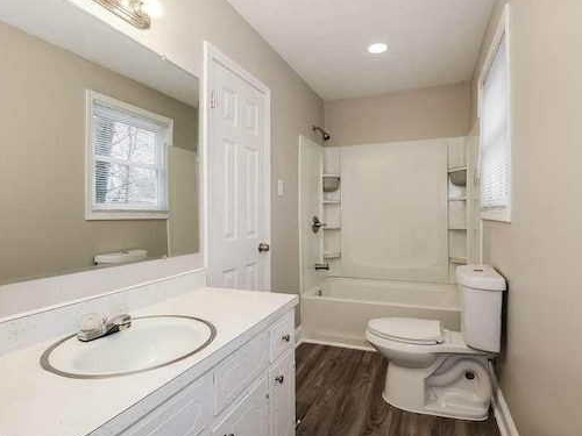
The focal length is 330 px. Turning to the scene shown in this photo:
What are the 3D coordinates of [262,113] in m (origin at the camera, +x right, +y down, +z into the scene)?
(-0.20, -0.75, 2.33)

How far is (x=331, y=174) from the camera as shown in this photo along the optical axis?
143 inches

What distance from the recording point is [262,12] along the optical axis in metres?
2.06

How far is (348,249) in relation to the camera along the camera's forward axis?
361cm

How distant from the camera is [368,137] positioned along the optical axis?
351cm

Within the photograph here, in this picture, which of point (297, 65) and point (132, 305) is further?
point (297, 65)

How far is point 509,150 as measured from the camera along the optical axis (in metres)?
1.56

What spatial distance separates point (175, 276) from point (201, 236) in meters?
0.28

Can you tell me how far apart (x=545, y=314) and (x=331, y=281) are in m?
2.52

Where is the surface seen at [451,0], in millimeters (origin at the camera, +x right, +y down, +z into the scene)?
(957, -1298, 1895)

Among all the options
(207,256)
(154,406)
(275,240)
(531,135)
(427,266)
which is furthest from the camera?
(427,266)

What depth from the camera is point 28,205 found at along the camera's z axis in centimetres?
105

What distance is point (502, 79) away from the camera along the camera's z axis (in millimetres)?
1748

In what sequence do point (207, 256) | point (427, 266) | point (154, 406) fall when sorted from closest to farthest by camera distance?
point (154, 406), point (207, 256), point (427, 266)

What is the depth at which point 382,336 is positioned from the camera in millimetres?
1985

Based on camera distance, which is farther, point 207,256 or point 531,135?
point 207,256

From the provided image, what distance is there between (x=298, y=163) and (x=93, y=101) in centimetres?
192

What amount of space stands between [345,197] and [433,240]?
103 cm

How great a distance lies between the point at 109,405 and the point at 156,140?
1.09 m

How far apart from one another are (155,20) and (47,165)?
0.81 meters

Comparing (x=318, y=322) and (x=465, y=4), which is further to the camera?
(x=318, y=322)

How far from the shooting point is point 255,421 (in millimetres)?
1198

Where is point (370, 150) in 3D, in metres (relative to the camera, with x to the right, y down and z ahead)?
(0.87, -0.73, 3.50)
